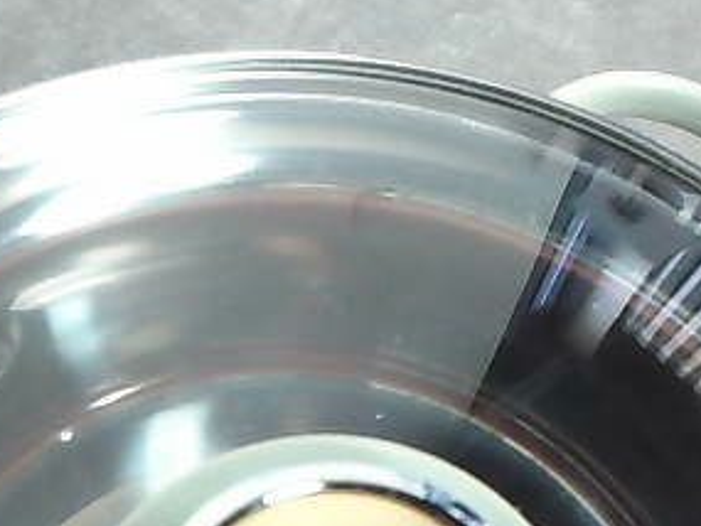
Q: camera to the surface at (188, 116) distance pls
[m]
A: roughly 0.219 m
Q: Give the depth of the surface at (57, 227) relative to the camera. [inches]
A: roughly 8.1 in
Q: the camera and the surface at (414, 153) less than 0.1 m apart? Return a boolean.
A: false
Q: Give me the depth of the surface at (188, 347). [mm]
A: roughly 215 mm
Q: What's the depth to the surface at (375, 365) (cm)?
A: roughly 22.2 cm
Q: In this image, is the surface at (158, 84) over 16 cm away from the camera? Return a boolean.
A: true
